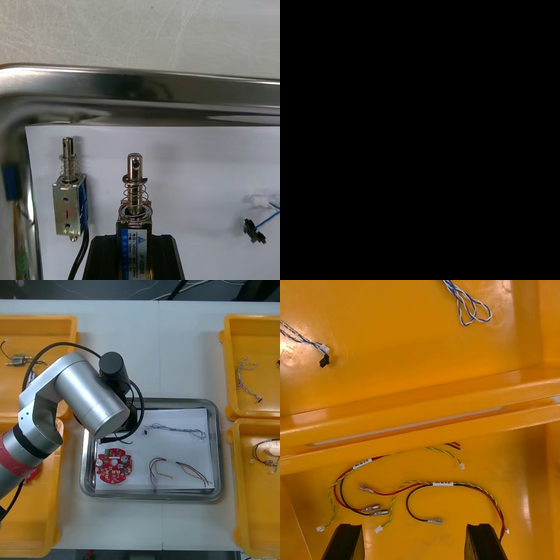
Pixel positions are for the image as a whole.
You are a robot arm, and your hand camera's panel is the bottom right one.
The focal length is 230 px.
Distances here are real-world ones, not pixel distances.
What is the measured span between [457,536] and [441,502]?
50 millimetres

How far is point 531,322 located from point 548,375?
67mm

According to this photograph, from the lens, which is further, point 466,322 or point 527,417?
point 466,322

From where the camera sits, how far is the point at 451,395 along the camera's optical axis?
0.591ft

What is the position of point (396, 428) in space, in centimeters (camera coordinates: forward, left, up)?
(18.0, 1.9, -0.7)

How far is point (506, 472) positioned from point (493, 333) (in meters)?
0.15

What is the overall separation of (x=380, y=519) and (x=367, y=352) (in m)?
0.19

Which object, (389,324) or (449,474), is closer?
(389,324)

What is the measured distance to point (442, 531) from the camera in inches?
10.86

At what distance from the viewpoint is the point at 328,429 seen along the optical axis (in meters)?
0.18

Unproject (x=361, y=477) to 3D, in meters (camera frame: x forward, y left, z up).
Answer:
(0.257, 0.066, -0.065)

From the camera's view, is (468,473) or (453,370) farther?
(468,473)

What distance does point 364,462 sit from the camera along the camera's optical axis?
0.819 ft

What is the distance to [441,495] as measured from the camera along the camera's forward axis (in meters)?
0.27

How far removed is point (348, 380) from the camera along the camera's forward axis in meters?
0.23

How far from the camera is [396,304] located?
0.706 feet

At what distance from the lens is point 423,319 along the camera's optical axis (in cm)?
21.9
